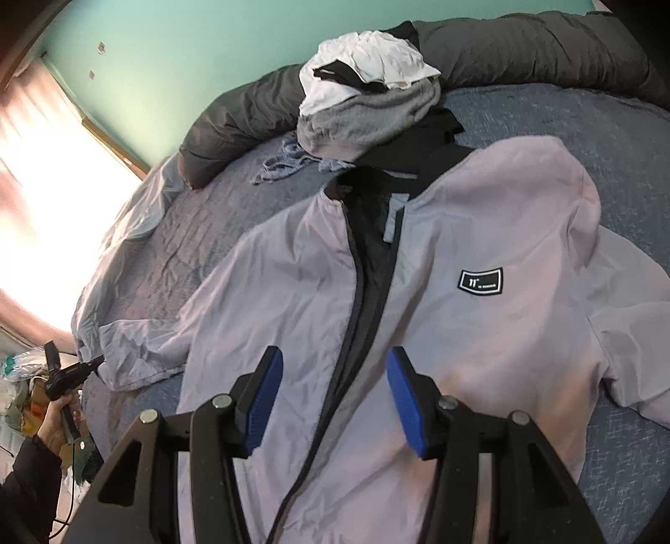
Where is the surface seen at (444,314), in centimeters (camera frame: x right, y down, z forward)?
(9.1, 2.4, 19.8)

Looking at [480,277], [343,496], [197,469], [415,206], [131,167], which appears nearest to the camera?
[197,469]

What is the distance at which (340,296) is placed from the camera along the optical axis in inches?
10.23

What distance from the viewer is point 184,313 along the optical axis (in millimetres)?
389

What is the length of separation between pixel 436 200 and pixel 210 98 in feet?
3.95

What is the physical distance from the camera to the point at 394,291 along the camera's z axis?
0.744ft

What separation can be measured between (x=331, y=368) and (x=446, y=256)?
14.8 cm

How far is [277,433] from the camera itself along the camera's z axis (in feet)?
0.69

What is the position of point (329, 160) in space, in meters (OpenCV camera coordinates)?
(-0.007, -0.231, 0.434)

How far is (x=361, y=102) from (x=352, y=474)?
581mm

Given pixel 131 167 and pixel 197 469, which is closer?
pixel 197 469

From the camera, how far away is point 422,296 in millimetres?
217

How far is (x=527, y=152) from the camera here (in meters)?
0.16

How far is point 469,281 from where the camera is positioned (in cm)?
20.0

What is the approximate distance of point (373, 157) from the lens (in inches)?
14.89

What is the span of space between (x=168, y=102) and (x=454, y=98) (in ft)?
4.45

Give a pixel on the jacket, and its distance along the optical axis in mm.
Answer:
[482, 335], 167 mm

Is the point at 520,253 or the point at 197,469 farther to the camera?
the point at 520,253
